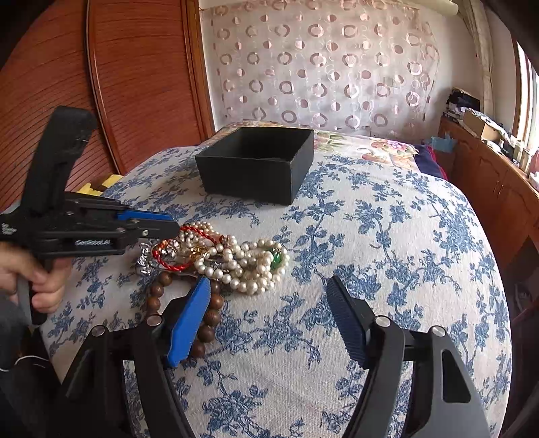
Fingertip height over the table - 0.034 meters
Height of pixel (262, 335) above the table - 0.000 meters
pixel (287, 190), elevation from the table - 0.022 meters
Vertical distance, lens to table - 0.148 meters
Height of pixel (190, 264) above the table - 0.016 meters
